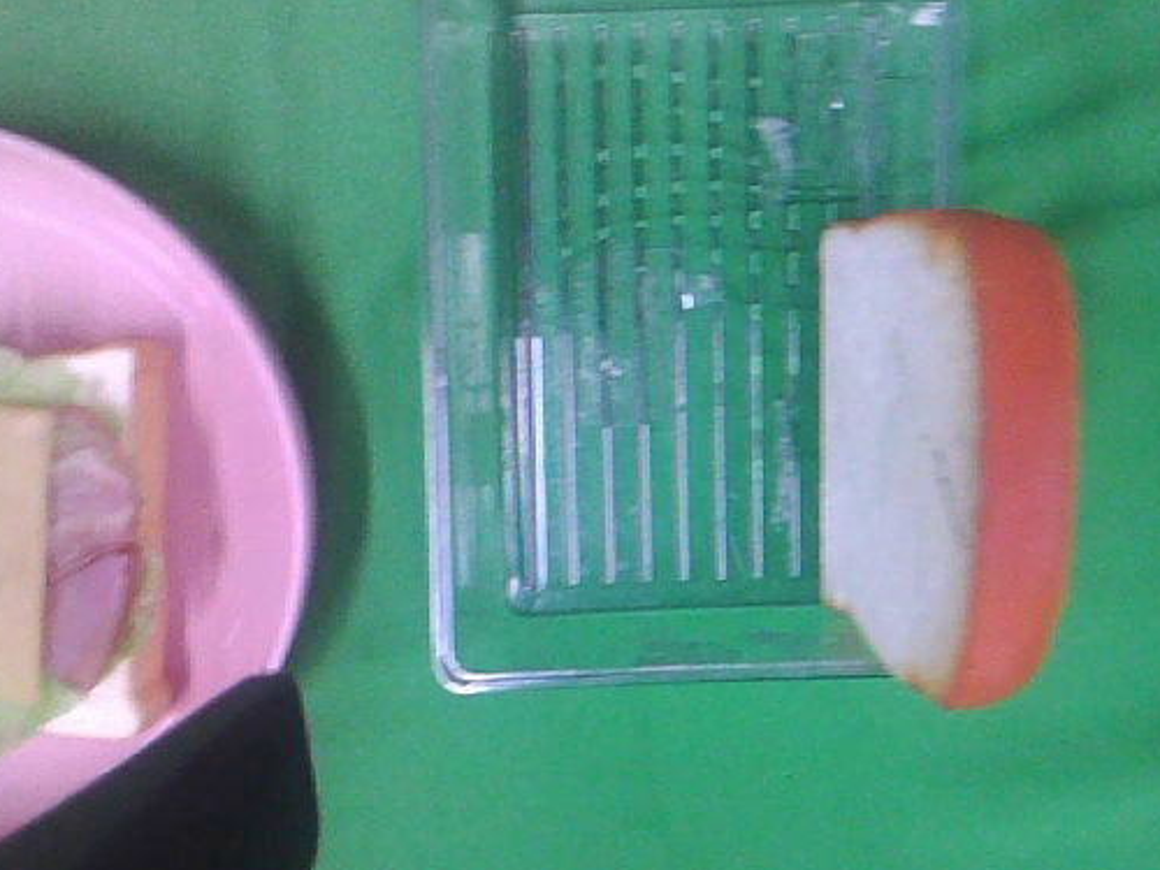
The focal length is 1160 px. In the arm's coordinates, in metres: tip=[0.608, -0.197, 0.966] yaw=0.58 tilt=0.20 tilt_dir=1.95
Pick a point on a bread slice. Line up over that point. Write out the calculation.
Bread slice: pixel (950, 314)
Spot straight below the gripper: (678, 413)
Offset right in the picture ≈ 0.049 m
Offset up in the picture ≈ 0.036 m
Picture right, in the arm's axes = (cos(yaw), sin(yaw)) = (cos(0.58), sin(0.58)) = (0.836, 0.548)
Picture up, in the arm's axes = (-sin(yaw), cos(yaw)) = (-0.548, 0.836)
Move = offset right × picture right + offset up × picture up = 0.049 × (0.836, 0.548) + 0.036 × (-0.548, 0.836) = (0.021, 0.057) m
Goal = tip + move = (0.608, -0.197) + (0.021, 0.057) = (0.629, -0.140) m
Distance to move = √(0.021² + 0.057²) = 0.061 m
Lined up before the move (within 0.02 m)? 0.061 ≥ 0.02, so no
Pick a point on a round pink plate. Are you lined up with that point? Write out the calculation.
Round pink plate: pixel (84, 267)
Spot straight below the gripper: (678, 413)
Offset right in the picture ≈ -0.168 m
Offset up in the picture ≈ 0.041 m
Picture right, in the arm's axes = (cos(yaw), sin(yaw)) = (cos(0.58), sin(0.58)) = (0.836, 0.548)
Picture up, in the arm's axes = (-sin(yaw), cos(yaw)) = (-0.548, 0.836)
Move = offset right × picture right + offset up × picture up = -0.168 × (0.836, 0.548) + 0.041 × (-0.548, 0.836) = (-0.163, -0.058) m
Goal = tip + move = (0.608, -0.197) + (-0.163, -0.058) = (0.445, -0.255) m
Distance to move = √((-0.163)² + (-0.058)²) = 0.173 m
Lined up (within 0.02 m)? 0.173 ≥ 0.02, so no
